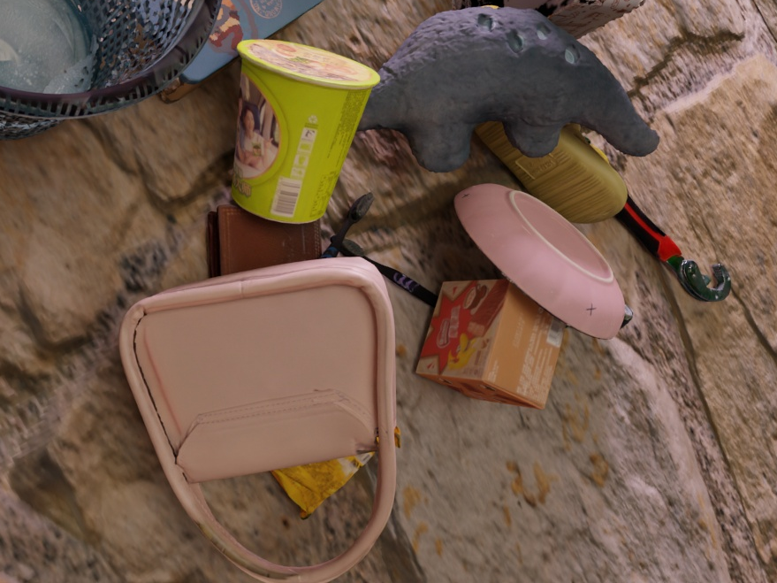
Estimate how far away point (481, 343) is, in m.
0.693
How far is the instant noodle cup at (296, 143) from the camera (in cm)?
64.6
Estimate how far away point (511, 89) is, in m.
0.667
